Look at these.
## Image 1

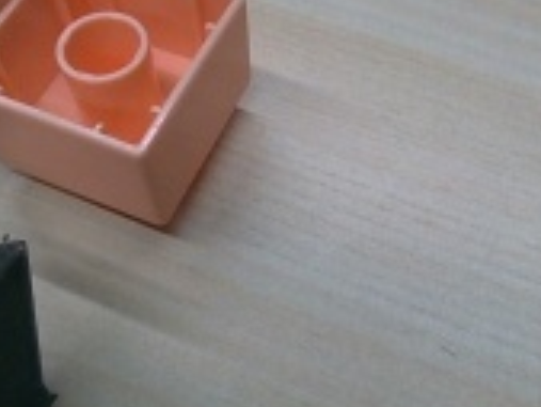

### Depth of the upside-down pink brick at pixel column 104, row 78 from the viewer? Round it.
10 centimeters

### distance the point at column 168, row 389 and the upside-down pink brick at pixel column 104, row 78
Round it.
4 centimeters

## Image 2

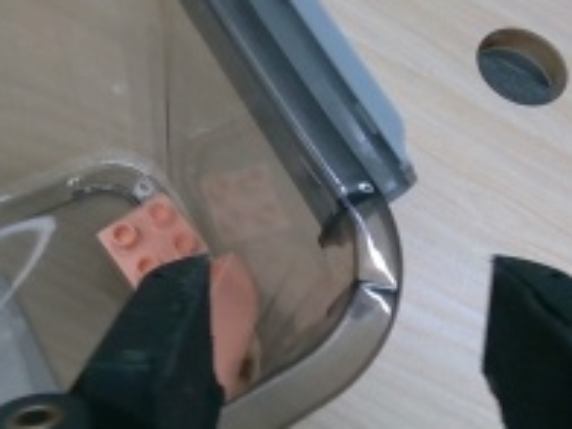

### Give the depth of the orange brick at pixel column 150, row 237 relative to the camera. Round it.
25 centimeters

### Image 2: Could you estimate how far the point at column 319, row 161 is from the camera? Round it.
15 centimeters

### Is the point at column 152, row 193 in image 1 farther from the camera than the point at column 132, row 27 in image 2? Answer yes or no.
no

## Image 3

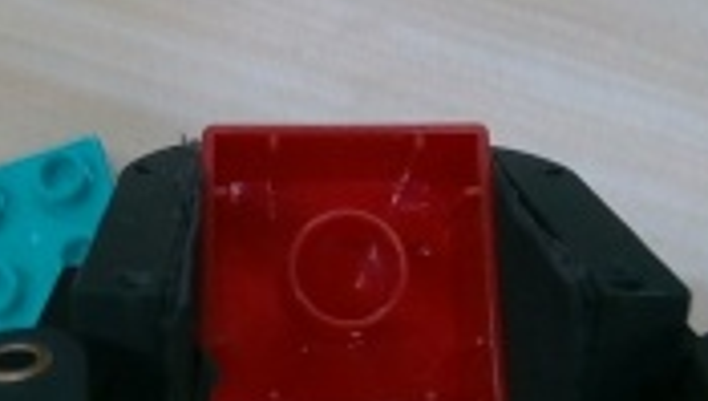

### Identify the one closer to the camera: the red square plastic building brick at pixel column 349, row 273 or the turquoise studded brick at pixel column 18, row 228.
the red square plastic building brick

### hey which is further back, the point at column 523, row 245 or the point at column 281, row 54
the point at column 281, row 54

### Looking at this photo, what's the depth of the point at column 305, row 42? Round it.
19 centimeters

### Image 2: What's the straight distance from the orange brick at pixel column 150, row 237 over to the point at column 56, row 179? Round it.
6 centimeters

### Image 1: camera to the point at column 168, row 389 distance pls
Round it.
10 centimeters

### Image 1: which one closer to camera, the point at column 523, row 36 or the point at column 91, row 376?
the point at column 91, row 376

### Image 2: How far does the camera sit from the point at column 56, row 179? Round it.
28 centimeters

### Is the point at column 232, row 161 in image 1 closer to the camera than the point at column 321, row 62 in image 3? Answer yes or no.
yes

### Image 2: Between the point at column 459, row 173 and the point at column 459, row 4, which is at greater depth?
the point at column 459, row 4

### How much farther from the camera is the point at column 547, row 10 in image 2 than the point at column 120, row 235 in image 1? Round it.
24 centimeters

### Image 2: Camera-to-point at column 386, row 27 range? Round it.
34 centimeters

